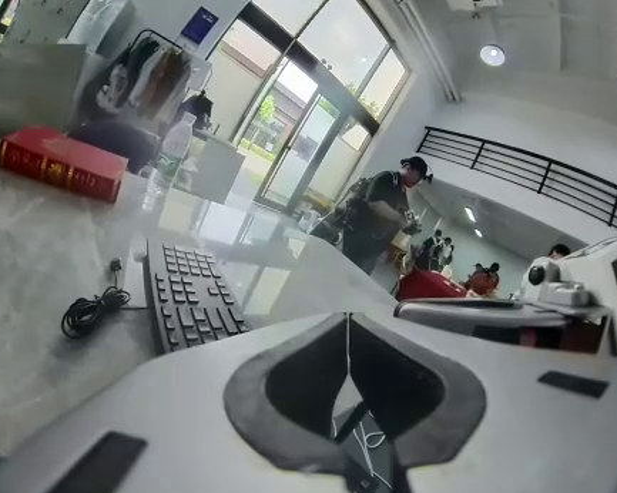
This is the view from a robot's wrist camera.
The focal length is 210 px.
> In this picture, how far from the camera is pixel (490, 63) (m)? Tell me briefly.
About 2.47 metres.
> What's the distance to pixel (479, 24) from the camera position (m)? Tell me briefly.
It's about 2.23 metres away.
> I'm trying to figure out if pixel (255, 241) or pixel (205, 111) is closer to the camera. Which? Tell me briefly.
Closer: pixel (255, 241)
> How far is pixel (205, 111) located from pixel (490, 63) (m)? Tell me briefly.
The distance is about 5.46 metres.
> Pixel (436, 86) and pixel (278, 46): which is further from the camera? Tell me briefly.
I think pixel (436, 86).
> What's the depth to pixel (485, 74) (m)? Tell me briefly.
Close to 3.37 metres.
